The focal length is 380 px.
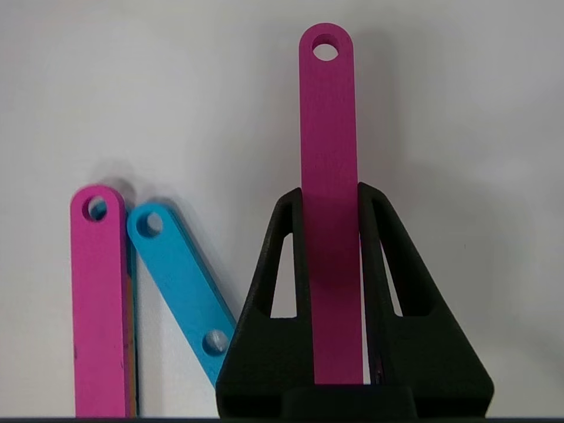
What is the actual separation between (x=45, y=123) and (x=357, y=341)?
5.78 inches

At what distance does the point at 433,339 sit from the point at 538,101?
111 mm

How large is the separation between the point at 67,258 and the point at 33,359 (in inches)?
1.71

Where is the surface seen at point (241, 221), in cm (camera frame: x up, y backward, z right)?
(-0.4, -14.9, -1.5)

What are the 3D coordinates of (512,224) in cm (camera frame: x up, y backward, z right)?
(-0.5, -13.9, 8.7)

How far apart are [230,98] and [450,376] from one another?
121 millimetres

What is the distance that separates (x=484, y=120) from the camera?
0.140 meters

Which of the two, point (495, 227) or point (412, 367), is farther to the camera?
point (495, 227)

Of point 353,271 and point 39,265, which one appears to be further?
point 39,265

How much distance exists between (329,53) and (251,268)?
8.8 cm

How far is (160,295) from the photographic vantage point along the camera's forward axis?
152 millimetres

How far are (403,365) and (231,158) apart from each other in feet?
0.333

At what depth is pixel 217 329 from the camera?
143 millimetres

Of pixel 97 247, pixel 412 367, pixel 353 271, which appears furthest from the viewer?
pixel 97 247

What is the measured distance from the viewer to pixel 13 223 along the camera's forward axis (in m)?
0.158

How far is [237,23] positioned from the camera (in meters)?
0.150

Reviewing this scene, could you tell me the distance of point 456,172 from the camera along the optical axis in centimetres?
14.1

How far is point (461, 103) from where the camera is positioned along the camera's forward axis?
14.1 cm

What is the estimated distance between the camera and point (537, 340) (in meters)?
0.137

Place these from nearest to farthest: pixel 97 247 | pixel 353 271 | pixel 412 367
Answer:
pixel 412 367, pixel 353 271, pixel 97 247

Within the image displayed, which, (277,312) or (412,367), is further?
(277,312)

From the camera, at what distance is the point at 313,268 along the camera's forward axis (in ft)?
0.409

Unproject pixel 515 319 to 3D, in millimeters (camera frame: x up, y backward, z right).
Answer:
(-41, -138, 88)
